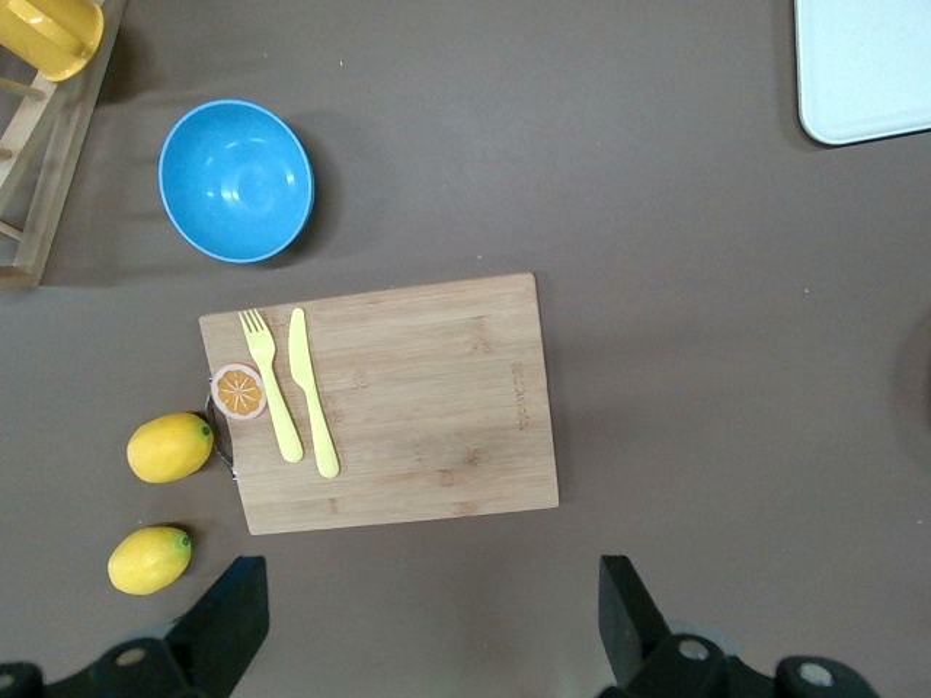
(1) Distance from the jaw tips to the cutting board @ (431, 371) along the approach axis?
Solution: about 39 centimeters
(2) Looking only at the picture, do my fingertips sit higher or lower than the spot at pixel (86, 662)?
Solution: higher
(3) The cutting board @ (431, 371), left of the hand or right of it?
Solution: left
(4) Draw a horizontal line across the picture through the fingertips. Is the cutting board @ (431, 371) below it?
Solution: no
